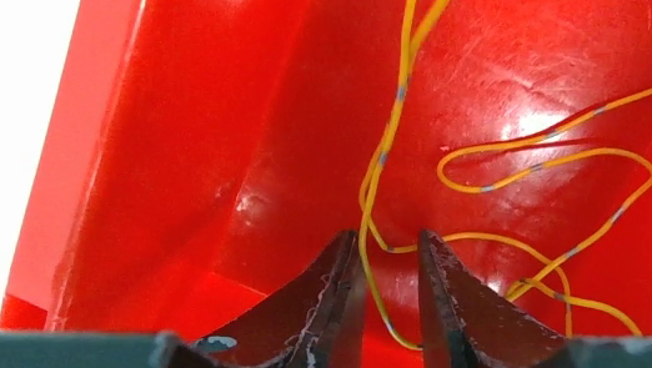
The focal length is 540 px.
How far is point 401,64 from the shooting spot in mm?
139

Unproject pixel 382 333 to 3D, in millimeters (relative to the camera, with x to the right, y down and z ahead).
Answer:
(17, 45, 163)

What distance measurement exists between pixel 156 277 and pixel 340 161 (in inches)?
2.16

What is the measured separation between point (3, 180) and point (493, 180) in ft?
0.48

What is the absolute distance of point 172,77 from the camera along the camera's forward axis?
0.294 ft

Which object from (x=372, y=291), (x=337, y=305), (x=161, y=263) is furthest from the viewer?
(x=372, y=291)

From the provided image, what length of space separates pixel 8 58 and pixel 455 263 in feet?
0.45

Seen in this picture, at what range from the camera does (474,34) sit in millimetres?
134

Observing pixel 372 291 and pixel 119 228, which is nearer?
pixel 119 228

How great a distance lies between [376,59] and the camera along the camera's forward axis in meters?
0.14

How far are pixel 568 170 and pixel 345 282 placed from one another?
75 millimetres

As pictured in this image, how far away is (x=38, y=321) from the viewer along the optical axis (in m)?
0.09

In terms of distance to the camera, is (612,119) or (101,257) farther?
(612,119)

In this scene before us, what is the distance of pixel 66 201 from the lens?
3.31 inches

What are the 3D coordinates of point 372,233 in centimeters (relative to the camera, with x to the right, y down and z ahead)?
(1.4, 1.4, 15.4)

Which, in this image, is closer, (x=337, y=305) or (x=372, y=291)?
(x=337, y=305)

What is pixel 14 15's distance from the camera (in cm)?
15.9

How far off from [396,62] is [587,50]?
0.05m

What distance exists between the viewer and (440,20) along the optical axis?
0.14 m

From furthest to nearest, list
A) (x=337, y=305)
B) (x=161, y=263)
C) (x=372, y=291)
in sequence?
(x=372, y=291)
(x=161, y=263)
(x=337, y=305)

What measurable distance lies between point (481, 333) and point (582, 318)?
87 mm

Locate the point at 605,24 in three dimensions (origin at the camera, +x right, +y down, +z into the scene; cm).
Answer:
(7.0, -4.0, 12.7)

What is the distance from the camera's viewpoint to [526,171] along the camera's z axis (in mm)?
142
